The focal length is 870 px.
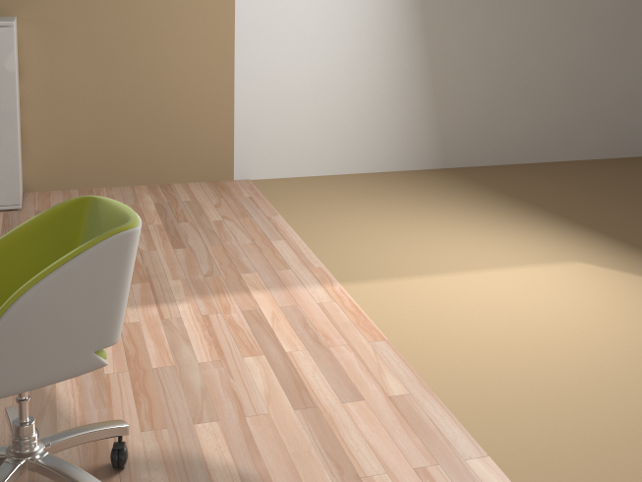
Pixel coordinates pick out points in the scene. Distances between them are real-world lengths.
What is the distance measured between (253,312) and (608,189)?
3.05 metres

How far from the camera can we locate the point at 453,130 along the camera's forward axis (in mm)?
6155

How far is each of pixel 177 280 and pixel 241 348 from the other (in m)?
0.76

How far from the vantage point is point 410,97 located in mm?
5972

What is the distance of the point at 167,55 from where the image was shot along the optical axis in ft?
17.6

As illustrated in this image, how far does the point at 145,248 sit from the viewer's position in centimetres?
451

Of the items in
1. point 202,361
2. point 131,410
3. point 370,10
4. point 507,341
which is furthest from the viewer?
point 370,10

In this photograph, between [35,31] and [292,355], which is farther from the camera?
[35,31]

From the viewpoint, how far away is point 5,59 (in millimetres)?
4737

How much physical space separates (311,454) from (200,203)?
2691 millimetres

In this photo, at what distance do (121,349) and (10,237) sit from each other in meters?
1.07

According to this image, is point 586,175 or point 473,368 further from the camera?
point 586,175

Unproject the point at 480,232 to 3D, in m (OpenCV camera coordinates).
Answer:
(0.89, -0.05, 4.90)

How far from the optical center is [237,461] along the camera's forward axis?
9.12 feet

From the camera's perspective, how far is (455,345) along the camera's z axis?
356 cm

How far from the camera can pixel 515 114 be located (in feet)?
20.6

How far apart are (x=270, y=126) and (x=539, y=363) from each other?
2848 millimetres

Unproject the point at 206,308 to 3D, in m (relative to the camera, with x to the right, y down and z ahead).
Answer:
(-0.49, 0.28, 3.83)

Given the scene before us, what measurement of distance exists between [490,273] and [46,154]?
9.25 ft

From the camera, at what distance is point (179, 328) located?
3641 millimetres

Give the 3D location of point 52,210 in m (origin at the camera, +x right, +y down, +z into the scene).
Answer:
(-0.78, -0.09, 2.53)

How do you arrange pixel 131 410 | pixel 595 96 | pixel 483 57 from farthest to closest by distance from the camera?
pixel 595 96
pixel 483 57
pixel 131 410

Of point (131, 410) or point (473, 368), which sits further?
point (473, 368)
